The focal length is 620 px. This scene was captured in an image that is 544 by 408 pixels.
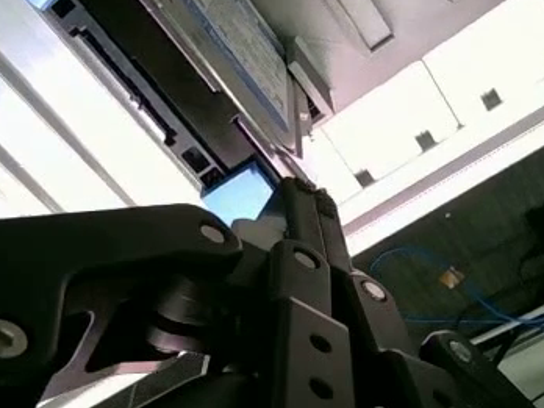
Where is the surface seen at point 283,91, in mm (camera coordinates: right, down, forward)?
(5, -45, 252)

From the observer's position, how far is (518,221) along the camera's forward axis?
4.361 ft

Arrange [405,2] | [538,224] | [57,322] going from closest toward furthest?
[57,322]
[405,2]
[538,224]

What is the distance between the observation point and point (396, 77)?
0.334 m

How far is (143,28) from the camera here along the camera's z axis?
168mm

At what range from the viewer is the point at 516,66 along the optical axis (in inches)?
13.10

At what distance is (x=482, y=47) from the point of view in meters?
0.328

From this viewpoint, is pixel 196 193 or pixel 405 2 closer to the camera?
pixel 405 2

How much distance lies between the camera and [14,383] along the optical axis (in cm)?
6.9

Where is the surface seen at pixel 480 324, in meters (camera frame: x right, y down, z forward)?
(0.495, 0.287, 1.459)

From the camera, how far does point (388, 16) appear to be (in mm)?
308

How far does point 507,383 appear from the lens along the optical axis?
0.109 metres

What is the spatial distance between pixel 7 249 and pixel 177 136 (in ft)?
0.331

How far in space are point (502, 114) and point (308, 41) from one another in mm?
117

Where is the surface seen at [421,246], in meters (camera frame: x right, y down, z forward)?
(0.326, 0.094, 1.358)

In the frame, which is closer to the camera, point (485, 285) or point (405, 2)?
point (405, 2)

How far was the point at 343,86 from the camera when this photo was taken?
1.073 ft

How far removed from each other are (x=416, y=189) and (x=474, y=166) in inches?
1.36

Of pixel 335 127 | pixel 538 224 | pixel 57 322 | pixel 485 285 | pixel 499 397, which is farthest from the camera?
pixel 485 285

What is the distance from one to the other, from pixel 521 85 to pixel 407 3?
0.082 meters

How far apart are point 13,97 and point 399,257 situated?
1.131m

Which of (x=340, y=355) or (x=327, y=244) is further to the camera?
(x=327, y=244)

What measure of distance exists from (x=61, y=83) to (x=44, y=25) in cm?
3.0
